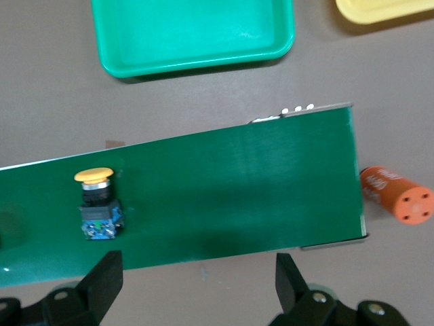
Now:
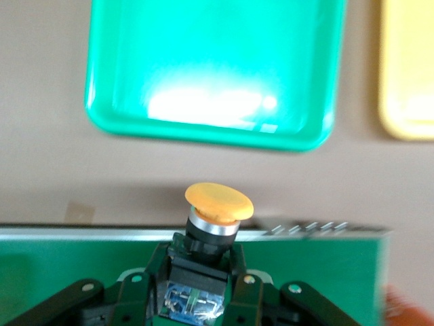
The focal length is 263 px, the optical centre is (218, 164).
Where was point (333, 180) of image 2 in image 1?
[310, 80]
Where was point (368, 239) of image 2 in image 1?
[334, 110]
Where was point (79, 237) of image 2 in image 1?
[113, 148]
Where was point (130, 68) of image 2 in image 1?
[128, 27]
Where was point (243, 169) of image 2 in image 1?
[231, 87]
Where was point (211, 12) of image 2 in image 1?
out of view
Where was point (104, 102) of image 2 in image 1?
[114, 57]
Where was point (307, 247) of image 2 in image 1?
[283, 125]
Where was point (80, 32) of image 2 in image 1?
[86, 9]
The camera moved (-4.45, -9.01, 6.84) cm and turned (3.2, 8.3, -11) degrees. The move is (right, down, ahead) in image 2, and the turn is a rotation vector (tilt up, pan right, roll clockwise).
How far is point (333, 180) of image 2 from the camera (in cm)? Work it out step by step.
In image 1: (310, 80)
Lens distortion: small
With the camera's turn undone = (310, 80) rotated by (-3.2, -8.3, 11) degrees = (280, 113)
Disparity in y = 113 − 180 = -67 px
Pixels from centre = 113 − 164 = -51 px
Depth = (focal length × move down − pixels from centre × move ahead) ÷ disparity = (263 × (-9.01) − (-51) × 6.84) ÷ (-67) = (-2369.63 − (-348.84)) ÷ (-67) = -2020.79 ÷ (-67) = 30.2 cm
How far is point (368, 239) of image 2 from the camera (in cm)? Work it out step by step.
In image 1: (334, 110)
Lens distortion: small
With the camera's turn undone = (334, 110) rotated by (-3.2, -8.3, 11) degrees = (297, 146)
Disparity in y = 146 − 239 = -93 px
Pixels from centre = 146 − 164 = -18 px
Depth = (focal length × move down − pixels from centre × move ahead) ÷ disparity = (263 × (-9.01) − (-18) × 6.84) ÷ (-93) = (-2369.63 − (-123.12)) ÷ (-93) = -2246.51 ÷ (-93) = 24.2 cm
